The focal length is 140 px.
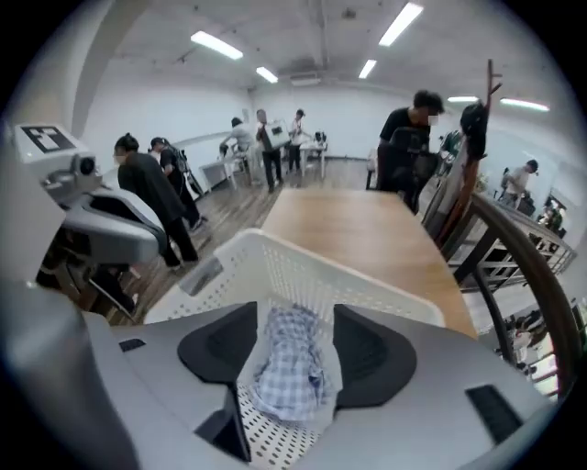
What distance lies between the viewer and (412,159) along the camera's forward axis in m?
0.845

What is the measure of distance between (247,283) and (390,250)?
0.500 meters

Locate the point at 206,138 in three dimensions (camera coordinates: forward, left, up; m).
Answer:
(2.939, 2.401, 2.688)

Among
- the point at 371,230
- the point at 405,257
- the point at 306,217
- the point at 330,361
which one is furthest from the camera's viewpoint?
the point at 306,217

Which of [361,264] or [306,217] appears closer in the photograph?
[361,264]

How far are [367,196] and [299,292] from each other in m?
0.760

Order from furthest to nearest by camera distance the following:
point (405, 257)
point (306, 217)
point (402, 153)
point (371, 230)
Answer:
point (402, 153), point (306, 217), point (371, 230), point (405, 257)

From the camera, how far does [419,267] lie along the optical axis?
1.261 ft

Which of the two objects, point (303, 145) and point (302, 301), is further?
point (303, 145)

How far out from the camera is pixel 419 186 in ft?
3.200

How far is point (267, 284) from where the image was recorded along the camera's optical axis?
13.90 inches

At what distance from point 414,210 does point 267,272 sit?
1.462 metres

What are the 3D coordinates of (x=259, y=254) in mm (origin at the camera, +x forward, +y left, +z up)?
(290, 76, -40)

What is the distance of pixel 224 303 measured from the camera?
0.253m

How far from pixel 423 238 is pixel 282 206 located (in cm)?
72.1

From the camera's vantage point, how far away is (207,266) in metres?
0.207

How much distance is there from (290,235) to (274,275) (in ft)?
0.879

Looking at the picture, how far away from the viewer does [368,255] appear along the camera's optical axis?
45.4cm

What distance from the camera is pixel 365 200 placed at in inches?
29.45

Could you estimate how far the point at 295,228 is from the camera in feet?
1.963

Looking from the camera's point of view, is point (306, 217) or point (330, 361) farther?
point (306, 217)

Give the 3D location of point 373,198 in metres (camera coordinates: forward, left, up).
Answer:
(0.765, -0.488, 0.230)

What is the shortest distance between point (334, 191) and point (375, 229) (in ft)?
1.342
